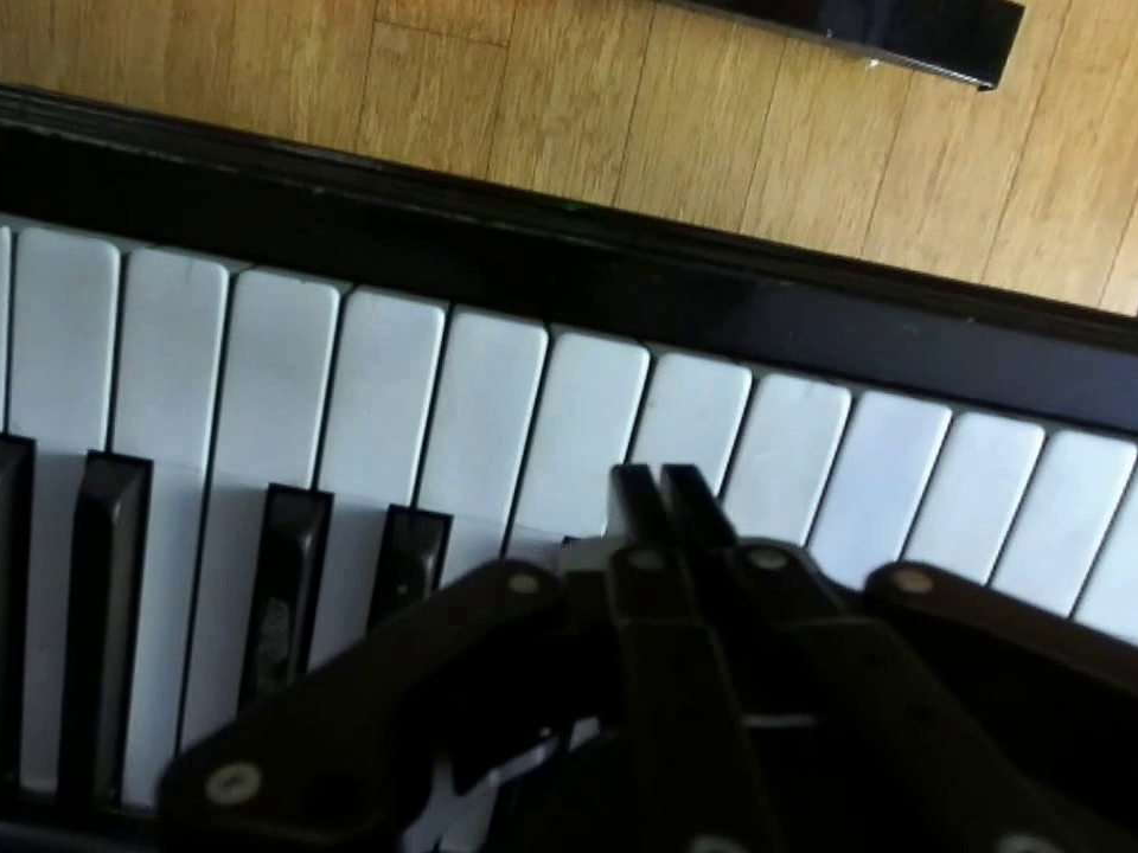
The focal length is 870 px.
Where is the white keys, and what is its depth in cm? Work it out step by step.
Pixel: (486, 402)
Edges: (427, 439), (521, 459)
Span in the image = √((521 - 427)² + (459 - 439)²) = 96 px
True span ≈ 2.2 cm
Distance = focal length · true span / span in the image = 870 · 2.2 / 96 = 19.9 cm
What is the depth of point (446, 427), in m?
0.201
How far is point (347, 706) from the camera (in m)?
0.096
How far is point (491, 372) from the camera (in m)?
0.197
